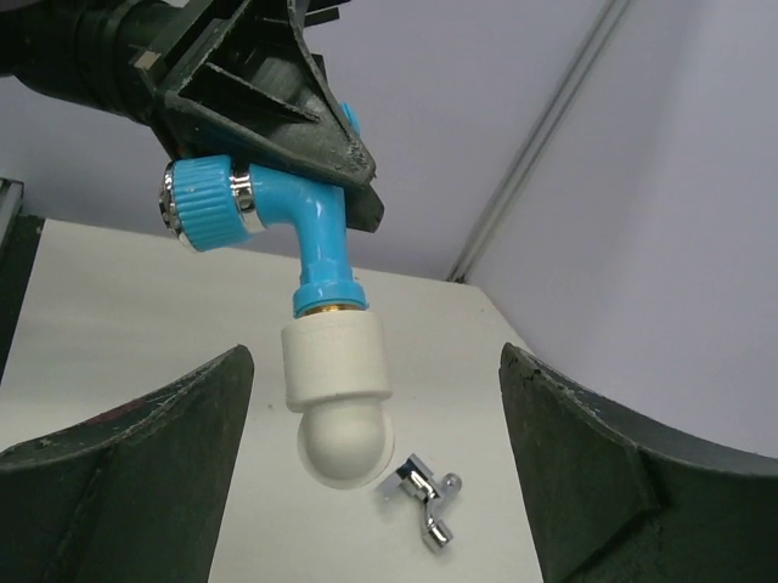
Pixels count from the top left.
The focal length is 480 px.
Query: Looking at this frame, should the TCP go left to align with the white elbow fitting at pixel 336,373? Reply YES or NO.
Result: YES.
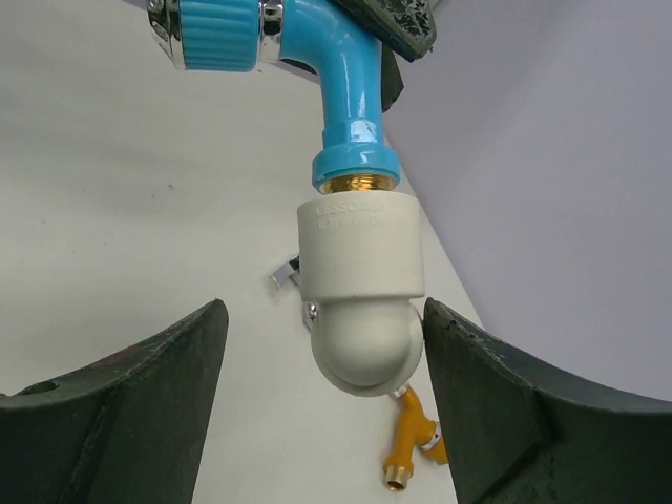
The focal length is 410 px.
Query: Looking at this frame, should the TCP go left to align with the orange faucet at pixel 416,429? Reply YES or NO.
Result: NO.
